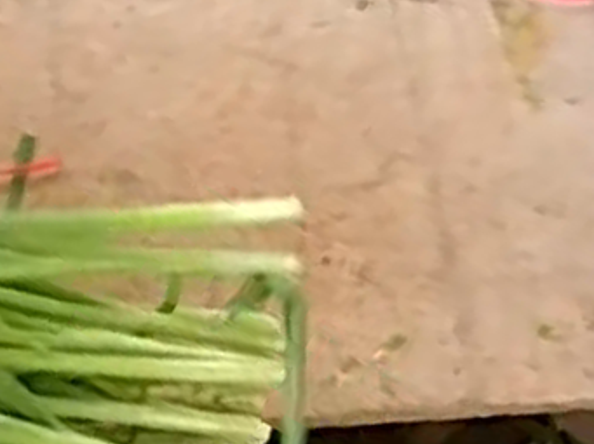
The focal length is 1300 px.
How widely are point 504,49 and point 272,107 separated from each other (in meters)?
0.111

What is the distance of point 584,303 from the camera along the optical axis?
0.532m

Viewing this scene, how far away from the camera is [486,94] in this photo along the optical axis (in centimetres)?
58.0

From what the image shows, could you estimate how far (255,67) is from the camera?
0.574 metres

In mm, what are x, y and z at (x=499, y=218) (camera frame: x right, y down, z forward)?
(84, -1, 546)

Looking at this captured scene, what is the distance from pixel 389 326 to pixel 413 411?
3.6 cm

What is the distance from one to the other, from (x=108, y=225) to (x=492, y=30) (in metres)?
0.313

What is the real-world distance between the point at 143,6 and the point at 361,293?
0.167 metres

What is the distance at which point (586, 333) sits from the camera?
53.0 centimetres

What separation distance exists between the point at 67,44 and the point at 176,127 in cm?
6.5

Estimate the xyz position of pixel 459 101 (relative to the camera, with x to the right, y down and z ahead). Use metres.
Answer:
(0.071, -0.053, 0.577)

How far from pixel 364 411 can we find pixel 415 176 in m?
0.112

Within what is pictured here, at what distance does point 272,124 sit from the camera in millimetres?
561

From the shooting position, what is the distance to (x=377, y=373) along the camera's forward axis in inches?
20.12

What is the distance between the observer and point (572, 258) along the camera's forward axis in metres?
0.536

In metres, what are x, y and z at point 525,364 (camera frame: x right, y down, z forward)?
(0.090, 0.056, 0.517)

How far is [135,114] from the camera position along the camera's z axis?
0.549 metres

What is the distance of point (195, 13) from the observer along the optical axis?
583 mm
